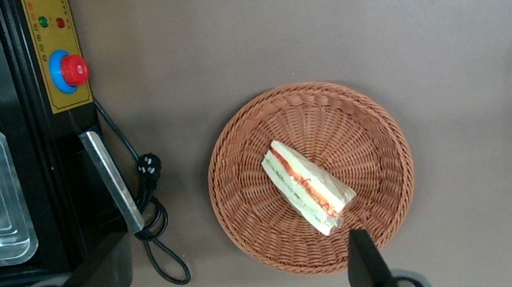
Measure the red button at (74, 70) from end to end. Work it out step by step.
Physical size ≈ 4.0 cm
Opposite edges: (69, 55), (79, 84)
Size in the image = √((79 - 69)² + (84 - 55)²) = 31 px
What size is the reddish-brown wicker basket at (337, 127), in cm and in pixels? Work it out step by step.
Physical size ≈ 29.0 cm
Opposite edges: (209, 178), (413, 178)
Size in the image = 413 - 209 = 204 px
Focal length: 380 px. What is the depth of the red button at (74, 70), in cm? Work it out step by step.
Depth = focal length · physical size / size in the image = 380 · 4.0 / 31 = 49.0 cm
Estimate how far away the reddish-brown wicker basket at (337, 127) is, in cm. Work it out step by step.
Depth = focal length · physical size / size in the image = 380 · 29.0 / 204 = 54.0 cm
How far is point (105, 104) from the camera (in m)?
0.571
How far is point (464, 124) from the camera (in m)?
0.571
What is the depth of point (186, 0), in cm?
53.9
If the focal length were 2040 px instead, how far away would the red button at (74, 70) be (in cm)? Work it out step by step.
Depth = focal length · physical size / size in the image = 2040 · 4.0 / 31 = 263.2 cm
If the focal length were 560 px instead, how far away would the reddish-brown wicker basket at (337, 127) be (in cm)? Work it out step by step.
Depth = focal length · physical size / size in the image = 560 · 29.0 / 204 = 79.6 cm
